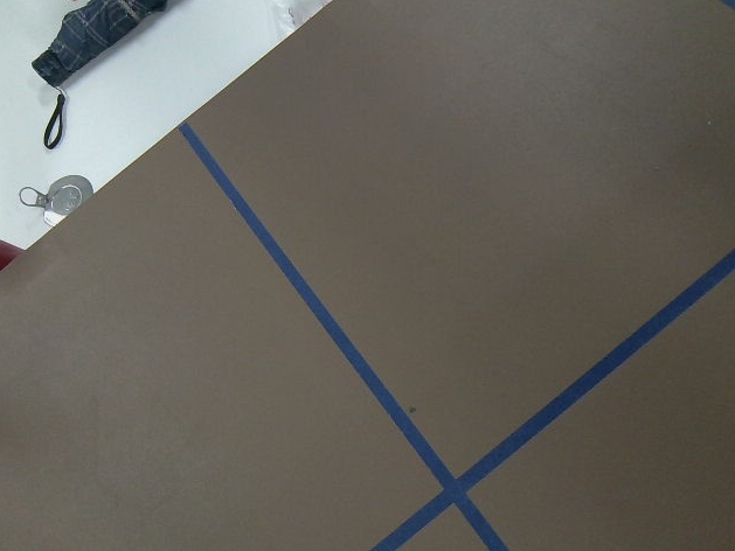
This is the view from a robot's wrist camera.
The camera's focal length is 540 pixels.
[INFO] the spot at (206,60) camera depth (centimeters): 67
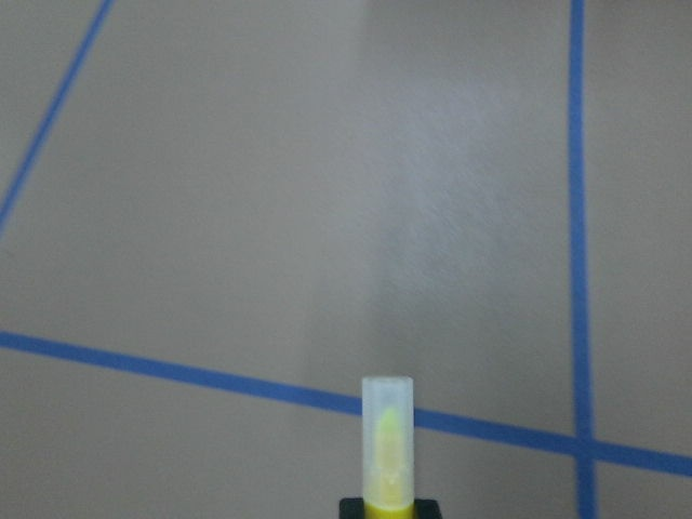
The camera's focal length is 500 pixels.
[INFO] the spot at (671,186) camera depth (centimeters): 31
